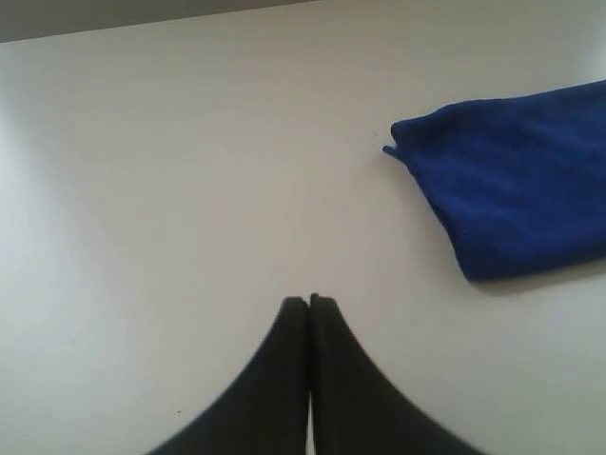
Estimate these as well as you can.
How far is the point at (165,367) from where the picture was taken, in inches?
~10 in
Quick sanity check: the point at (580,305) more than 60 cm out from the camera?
no
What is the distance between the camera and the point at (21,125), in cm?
~46 cm
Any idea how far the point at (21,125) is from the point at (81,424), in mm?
~344 mm
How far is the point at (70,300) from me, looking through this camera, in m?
~0.29 m
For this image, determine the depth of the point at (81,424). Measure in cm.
~23 cm
